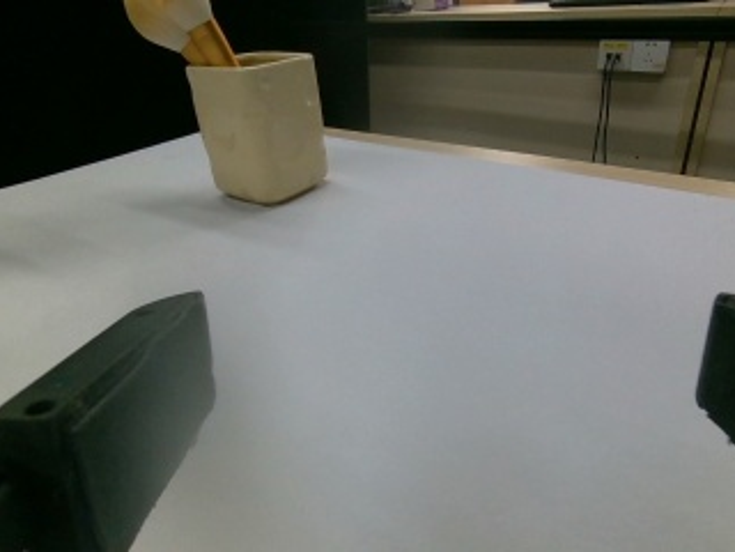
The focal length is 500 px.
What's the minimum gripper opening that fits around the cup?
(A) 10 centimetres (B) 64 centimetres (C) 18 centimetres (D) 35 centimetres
(A) 10 centimetres
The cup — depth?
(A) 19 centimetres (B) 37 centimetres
(B) 37 centimetres
